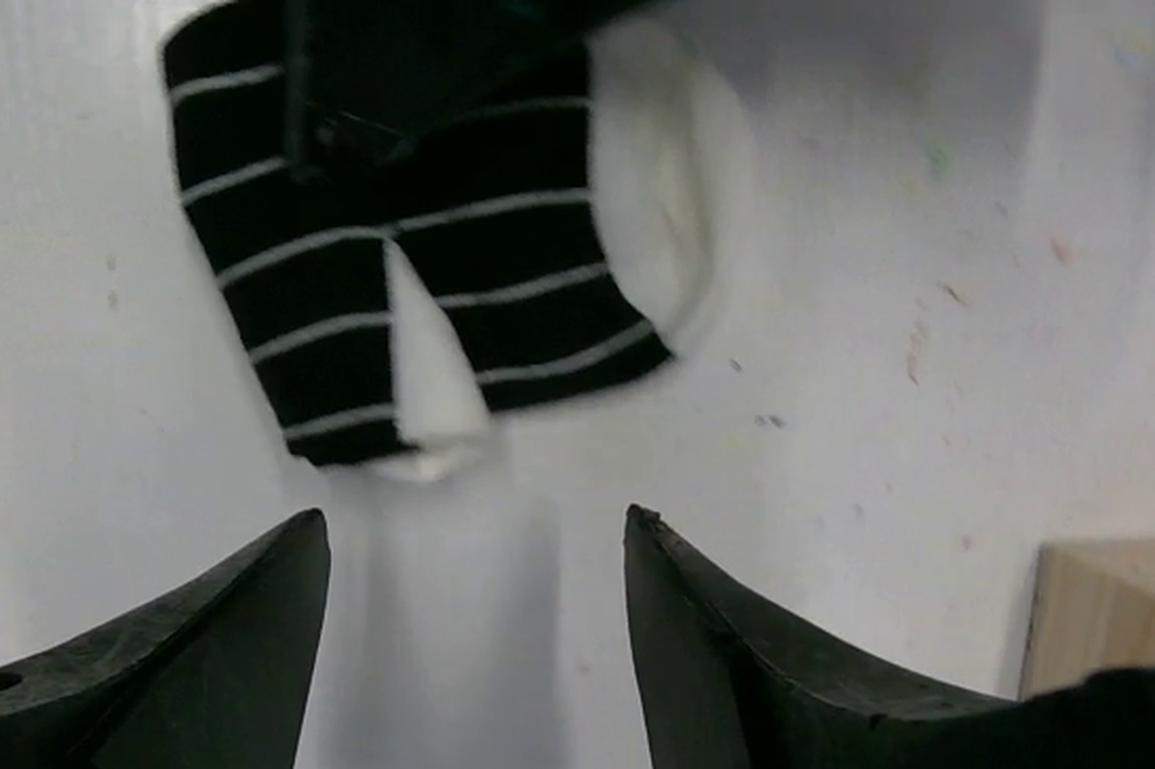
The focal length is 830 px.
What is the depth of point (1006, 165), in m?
0.19
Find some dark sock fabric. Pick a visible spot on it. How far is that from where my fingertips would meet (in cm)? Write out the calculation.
Where the fingertips would meet: at (472, 530), depth ≈ 14.9 cm
Dark sock fabric: at (487, 209), depth ≈ 16.2 cm
Ahead = object depth − fingertip depth = 16.2 − 14.9 = 1.3 cm
Right of the fingertips ≈ 0.3 cm
Down from the fingertips ≈ -6.1 cm
Straight-line distance = √(ahead² + right² + down²) = √(1.3² + 0.3² + (-6.1)²) = 6.2 cm
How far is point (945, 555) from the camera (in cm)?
20.8
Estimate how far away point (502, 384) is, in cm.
17.2
